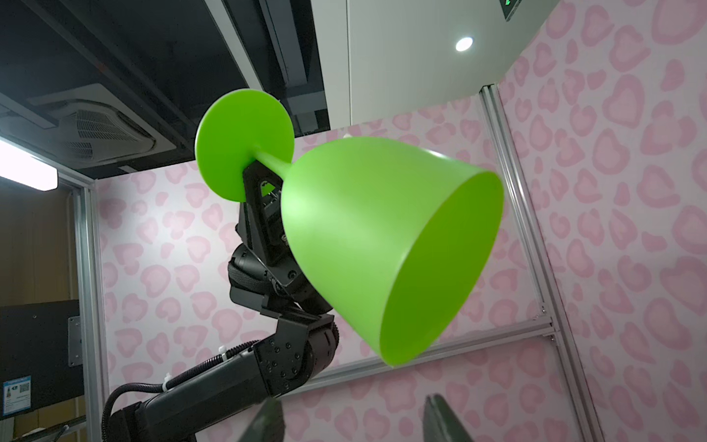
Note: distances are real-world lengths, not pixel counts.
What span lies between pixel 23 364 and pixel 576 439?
125.6 cm

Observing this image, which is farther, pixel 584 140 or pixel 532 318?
pixel 532 318

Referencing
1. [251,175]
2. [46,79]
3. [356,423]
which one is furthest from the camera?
[46,79]

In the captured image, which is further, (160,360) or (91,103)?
(91,103)

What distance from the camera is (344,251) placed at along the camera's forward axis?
0.408ft

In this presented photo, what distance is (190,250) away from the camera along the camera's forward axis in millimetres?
805

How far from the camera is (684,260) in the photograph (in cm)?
46.6

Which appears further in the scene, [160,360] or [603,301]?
[160,360]

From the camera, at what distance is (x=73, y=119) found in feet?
7.799

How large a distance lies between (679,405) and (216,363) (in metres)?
0.681

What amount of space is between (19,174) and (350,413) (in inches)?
31.58

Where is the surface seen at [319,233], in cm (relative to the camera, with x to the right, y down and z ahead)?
(-1.4, 0.5, 13.7)

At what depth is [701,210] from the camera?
1.425 feet

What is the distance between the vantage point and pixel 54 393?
78.2cm

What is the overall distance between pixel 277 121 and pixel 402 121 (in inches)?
26.67

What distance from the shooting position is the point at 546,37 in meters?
0.654

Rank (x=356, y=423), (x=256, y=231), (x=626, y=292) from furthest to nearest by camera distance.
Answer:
(x=356, y=423) > (x=626, y=292) > (x=256, y=231)

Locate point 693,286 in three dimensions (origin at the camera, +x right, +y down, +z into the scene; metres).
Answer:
(0.471, 0.085, 0.458)

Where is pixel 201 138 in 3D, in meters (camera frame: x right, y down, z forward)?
(-0.096, -0.049, 0.209)

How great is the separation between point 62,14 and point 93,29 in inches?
7.98

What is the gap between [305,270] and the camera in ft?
0.506

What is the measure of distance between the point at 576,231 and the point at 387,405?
0.527m

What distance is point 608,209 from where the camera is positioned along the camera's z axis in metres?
0.578
